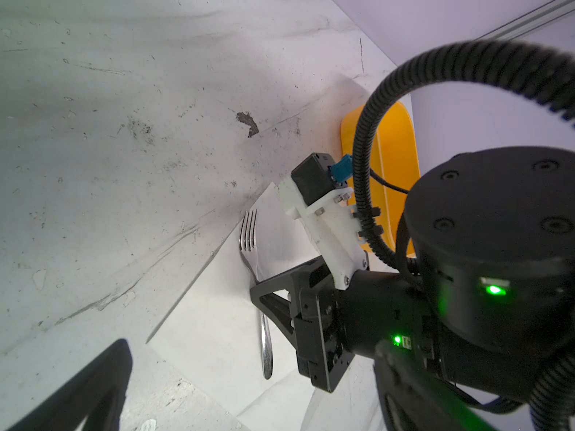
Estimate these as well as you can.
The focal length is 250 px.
Query: Give the depth of the silver fork near column 248, row 241 relative to the camera.
Result: 0.26 m
Query: Is the arm lined up on the silver fork near column 248, row 241, give or take 0.03 m? Yes or no?
Result: no
